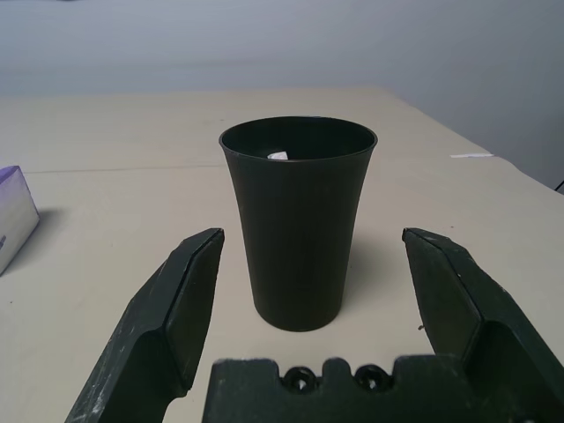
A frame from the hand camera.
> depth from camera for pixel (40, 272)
About 28.0 cm
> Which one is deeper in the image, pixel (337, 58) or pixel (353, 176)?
Pixel (337, 58)
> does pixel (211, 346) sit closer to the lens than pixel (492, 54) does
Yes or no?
Yes
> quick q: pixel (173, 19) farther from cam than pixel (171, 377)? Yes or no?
Yes
